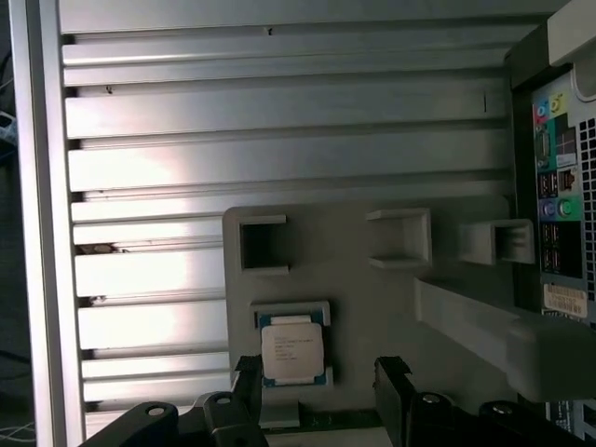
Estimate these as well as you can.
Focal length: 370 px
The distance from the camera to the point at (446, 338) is 0.276 m.
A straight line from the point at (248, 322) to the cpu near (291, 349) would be 0.038 m long.
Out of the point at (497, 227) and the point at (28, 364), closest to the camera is the point at (497, 227).
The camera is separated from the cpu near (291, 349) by 0.258 m.
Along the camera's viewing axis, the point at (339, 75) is 0.279 m out.
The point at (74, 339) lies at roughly 0.274 m from the camera.
